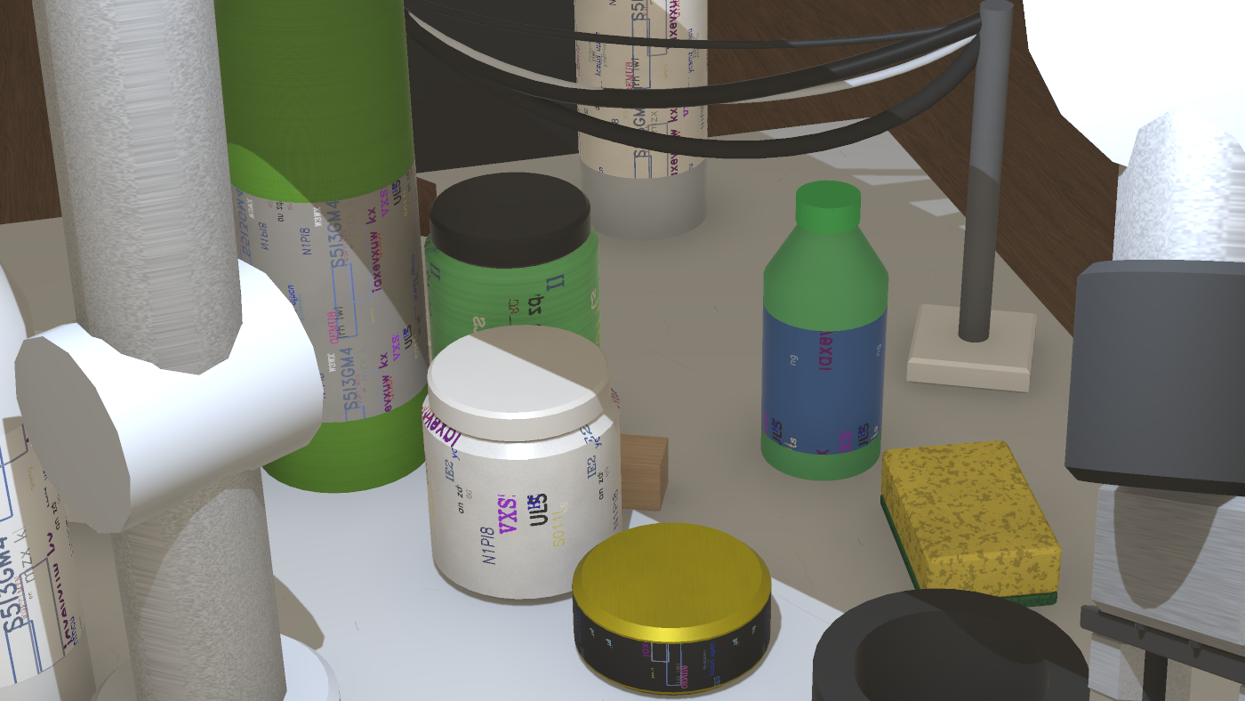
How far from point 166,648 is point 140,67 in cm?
23.5

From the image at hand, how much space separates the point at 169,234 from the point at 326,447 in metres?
0.320

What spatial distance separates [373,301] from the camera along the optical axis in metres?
1.011

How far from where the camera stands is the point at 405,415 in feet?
3.450

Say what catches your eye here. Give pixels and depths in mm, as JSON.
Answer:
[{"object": "can", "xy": [671, 608], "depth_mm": 910}, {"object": "jar", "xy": [520, 459], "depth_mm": 931}]

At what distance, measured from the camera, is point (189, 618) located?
0.811 meters

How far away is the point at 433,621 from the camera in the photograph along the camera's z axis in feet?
3.163

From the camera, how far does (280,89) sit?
3.120ft

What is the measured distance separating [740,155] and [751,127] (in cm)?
195.0

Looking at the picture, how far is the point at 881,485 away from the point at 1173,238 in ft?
1.803

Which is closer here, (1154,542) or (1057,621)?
(1154,542)

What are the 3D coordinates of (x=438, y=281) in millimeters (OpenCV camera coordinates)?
(-85, -32, 1016)

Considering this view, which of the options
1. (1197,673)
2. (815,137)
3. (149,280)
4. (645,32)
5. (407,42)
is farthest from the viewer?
(407,42)

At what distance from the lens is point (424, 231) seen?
1.288m

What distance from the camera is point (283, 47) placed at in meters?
0.941

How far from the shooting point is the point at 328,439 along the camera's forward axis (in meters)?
1.039

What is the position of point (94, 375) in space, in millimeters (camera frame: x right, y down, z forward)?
(-180, 9, 745)

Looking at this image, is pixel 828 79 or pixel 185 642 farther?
pixel 828 79
